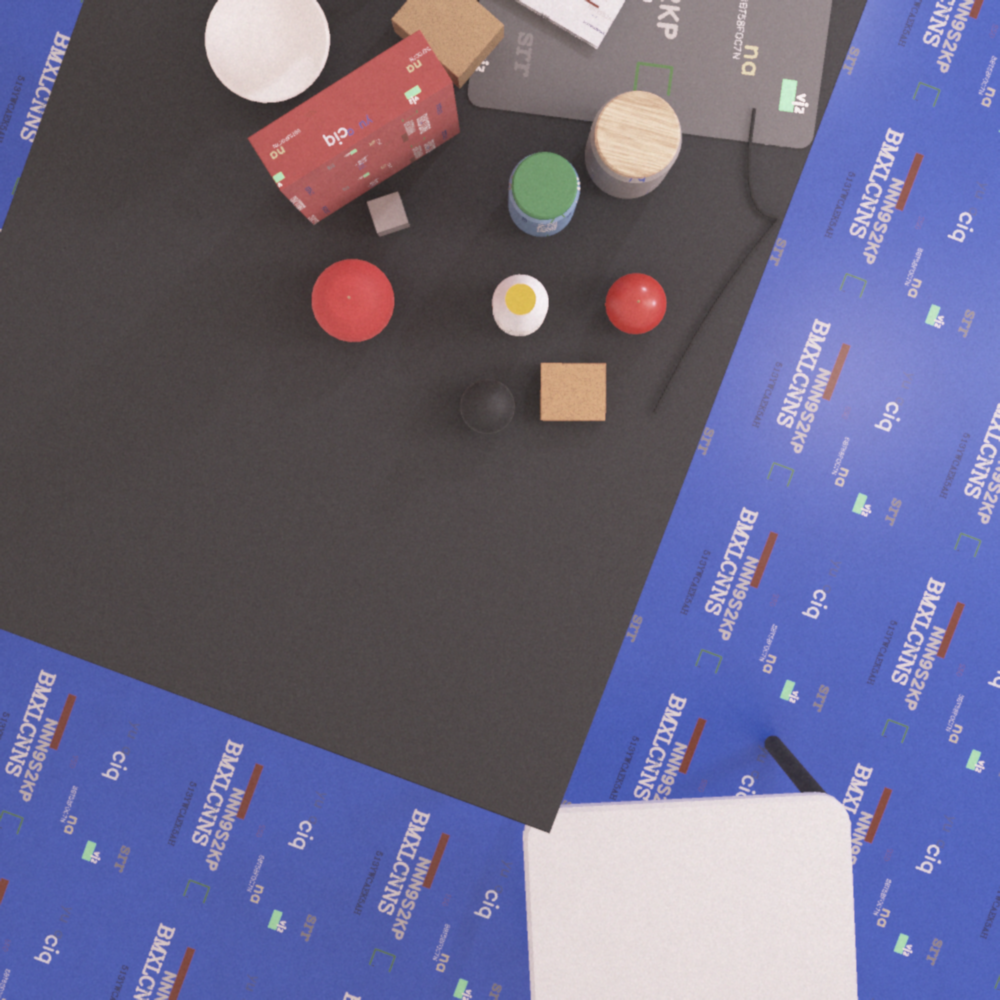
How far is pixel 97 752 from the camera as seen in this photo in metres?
2.701

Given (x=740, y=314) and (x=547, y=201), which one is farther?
(x=740, y=314)

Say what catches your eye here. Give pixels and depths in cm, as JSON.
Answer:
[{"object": "bottle", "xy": [520, 305], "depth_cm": 159.3}]

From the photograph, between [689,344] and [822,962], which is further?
[822,962]

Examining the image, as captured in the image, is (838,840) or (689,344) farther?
(838,840)

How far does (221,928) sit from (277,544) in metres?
1.171

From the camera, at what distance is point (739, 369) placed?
8.757 feet

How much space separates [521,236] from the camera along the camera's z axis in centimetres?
174.8

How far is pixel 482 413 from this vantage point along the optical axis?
1702mm

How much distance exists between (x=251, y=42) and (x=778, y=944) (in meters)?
1.347

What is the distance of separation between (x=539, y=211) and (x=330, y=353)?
0.289m

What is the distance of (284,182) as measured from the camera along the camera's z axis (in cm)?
148.6

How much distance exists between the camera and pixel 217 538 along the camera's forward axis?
1.764 m

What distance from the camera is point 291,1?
1725mm

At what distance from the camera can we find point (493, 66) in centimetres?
173.7

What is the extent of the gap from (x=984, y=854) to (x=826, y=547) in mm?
562

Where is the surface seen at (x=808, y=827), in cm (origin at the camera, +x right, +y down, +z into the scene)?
(41.4, 43.9, 224.0)

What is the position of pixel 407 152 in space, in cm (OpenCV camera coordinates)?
(-9.3, -34.8, 167.5)
